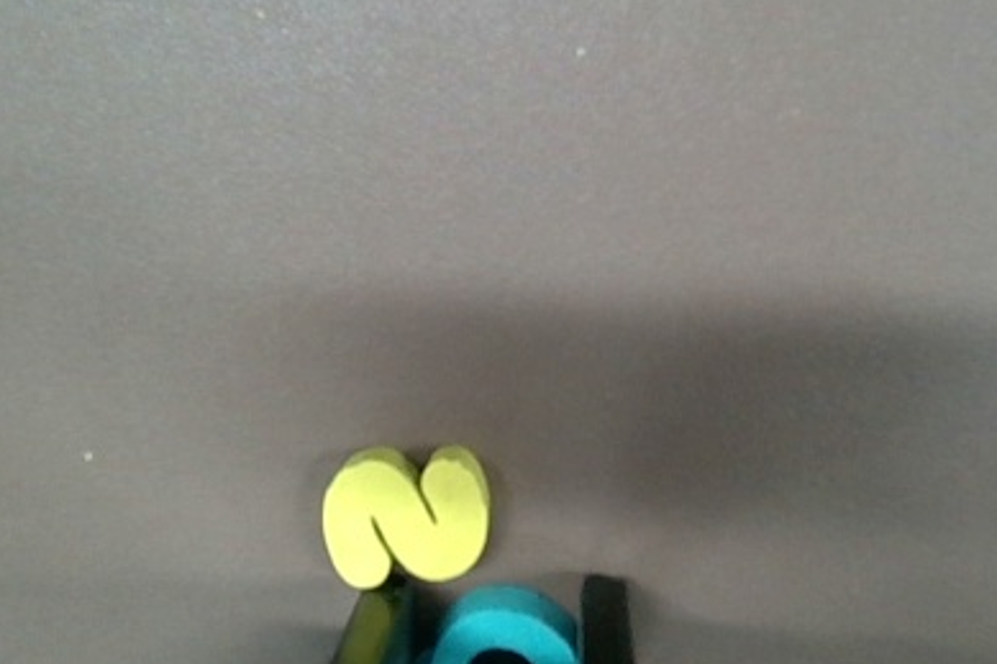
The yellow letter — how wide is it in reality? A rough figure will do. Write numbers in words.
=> Seventeen millimetres.
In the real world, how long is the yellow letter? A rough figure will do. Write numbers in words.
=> Twenty-five millimetres.
